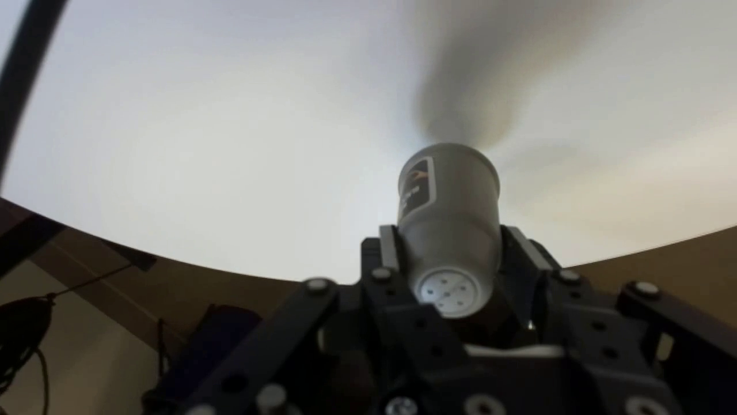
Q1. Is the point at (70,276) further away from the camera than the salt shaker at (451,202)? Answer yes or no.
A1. yes

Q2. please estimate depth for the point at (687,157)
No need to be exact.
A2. 21 cm

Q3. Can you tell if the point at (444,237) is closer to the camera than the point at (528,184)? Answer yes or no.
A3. yes

